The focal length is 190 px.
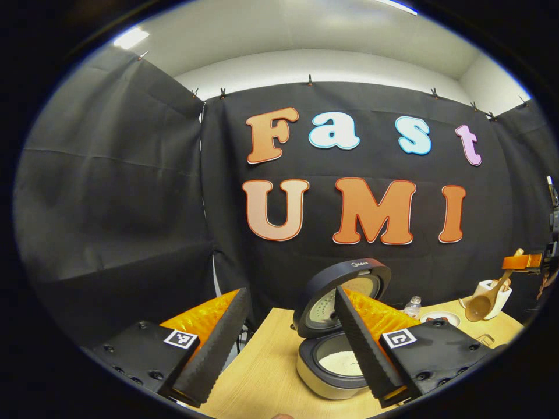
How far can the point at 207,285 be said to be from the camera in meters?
0.831

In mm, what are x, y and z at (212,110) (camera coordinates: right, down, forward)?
(-399, -658, 898)

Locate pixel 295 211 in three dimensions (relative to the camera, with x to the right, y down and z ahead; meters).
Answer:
(0.067, 0.010, 0.780)

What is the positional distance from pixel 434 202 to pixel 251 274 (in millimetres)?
990

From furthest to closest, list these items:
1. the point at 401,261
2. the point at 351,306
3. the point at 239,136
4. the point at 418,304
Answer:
the point at 239,136 > the point at 401,261 > the point at 418,304 > the point at 351,306

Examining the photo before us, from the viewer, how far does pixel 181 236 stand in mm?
727

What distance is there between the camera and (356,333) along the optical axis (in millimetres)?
79

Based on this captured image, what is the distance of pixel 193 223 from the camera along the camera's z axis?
820 millimetres

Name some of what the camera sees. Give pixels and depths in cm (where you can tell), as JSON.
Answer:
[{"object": "open rice cooker", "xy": [331, 326], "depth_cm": 34.5}, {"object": "white holder", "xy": [502, 301]}]

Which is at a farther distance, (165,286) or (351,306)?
(165,286)

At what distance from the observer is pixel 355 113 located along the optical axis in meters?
0.719

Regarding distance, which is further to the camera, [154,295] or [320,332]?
[154,295]

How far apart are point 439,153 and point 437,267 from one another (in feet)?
2.062

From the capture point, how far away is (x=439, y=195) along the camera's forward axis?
616 millimetres

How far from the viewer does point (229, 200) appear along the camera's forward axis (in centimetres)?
89.8

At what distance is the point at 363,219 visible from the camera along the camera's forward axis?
70.1 cm

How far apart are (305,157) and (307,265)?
0.536m

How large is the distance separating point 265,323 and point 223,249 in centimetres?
46.1
